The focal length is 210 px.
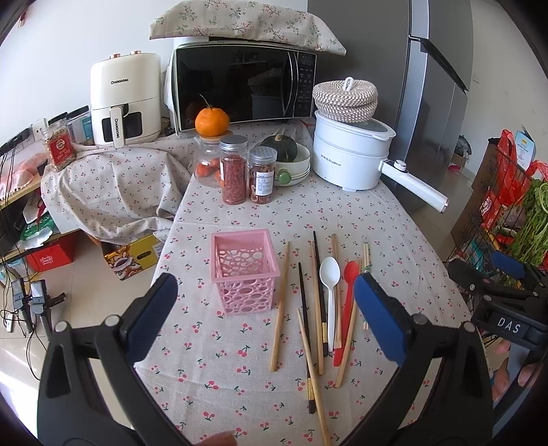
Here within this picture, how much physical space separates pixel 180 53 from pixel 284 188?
452 mm

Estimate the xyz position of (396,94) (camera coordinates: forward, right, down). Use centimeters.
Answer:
(50.0, 42.4, -38.9)

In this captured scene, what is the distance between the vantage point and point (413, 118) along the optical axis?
0.48 metres

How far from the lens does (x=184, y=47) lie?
37.3 centimetres

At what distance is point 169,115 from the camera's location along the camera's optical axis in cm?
61.9

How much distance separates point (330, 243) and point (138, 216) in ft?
1.84

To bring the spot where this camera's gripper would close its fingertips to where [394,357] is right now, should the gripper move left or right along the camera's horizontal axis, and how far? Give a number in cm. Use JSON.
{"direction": "right", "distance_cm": 5.3}

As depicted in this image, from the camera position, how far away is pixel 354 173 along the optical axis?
497 mm

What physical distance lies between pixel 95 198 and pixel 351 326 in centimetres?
69.8

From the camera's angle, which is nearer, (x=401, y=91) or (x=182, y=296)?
(x=182, y=296)

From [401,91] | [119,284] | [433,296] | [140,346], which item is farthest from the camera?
[119,284]

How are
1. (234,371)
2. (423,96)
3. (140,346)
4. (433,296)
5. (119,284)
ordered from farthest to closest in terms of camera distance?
(119,284) → (423,96) → (433,296) → (234,371) → (140,346)

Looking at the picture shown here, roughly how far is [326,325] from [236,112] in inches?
22.75

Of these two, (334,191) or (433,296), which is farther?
(334,191)

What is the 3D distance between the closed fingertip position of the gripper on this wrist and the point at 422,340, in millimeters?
99

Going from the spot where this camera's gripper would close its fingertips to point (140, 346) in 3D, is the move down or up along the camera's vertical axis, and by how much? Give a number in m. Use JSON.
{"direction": "down", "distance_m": 0.019}

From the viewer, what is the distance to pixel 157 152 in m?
0.53

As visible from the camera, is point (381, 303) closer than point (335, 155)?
Yes

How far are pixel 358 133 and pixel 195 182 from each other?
42.7 cm

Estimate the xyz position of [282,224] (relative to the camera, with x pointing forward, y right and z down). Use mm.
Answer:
(433, 35, 17)

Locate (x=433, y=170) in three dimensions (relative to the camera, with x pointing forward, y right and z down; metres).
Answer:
(0.797, 0.857, -0.229)

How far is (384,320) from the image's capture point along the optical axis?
73mm

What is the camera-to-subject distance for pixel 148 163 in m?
0.52

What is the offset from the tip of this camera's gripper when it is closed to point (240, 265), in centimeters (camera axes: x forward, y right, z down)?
(17.6, -3.5, 3.8)

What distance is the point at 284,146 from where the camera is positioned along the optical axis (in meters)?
0.50

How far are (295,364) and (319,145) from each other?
497 millimetres

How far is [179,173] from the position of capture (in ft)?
1.97
